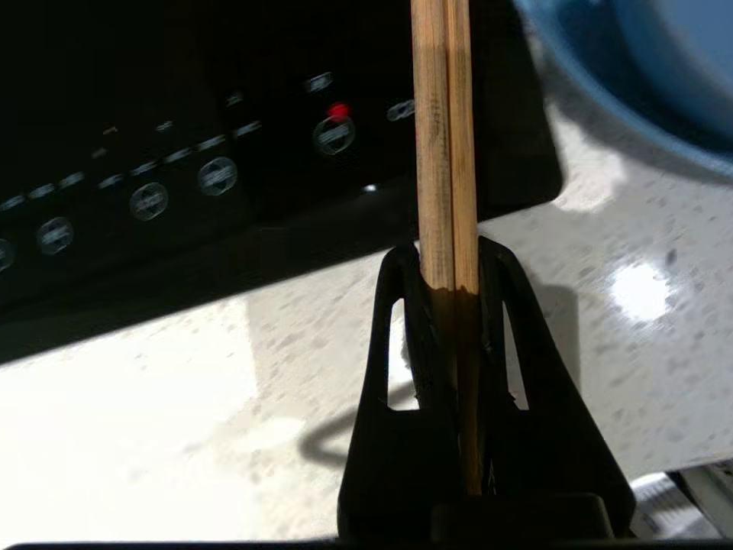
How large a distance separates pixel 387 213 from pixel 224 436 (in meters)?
0.112

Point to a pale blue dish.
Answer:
[721, 76]

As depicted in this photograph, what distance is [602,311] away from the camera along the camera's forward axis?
0.161 m

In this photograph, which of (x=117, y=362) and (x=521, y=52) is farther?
(x=117, y=362)

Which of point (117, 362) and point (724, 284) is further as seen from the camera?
point (117, 362)

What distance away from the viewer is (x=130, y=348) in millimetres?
216

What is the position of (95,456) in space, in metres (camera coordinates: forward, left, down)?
(0.227, 0.119, 0.080)

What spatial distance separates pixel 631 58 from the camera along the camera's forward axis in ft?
0.477

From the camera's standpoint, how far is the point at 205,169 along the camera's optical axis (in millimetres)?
198

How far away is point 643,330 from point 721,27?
0.308 feet

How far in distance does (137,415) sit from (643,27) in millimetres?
235

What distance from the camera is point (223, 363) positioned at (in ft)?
0.665

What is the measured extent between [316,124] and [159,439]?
145 millimetres

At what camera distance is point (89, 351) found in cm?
22.3

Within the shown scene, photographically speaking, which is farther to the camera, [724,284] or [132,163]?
[132,163]

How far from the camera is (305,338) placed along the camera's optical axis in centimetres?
19.2

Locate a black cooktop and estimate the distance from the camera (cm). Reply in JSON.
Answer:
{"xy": [149, 153], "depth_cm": 20.4}

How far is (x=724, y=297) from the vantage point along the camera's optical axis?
15.0 centimetres

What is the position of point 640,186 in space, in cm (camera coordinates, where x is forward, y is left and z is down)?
(15.5, -9.0, -2.9)
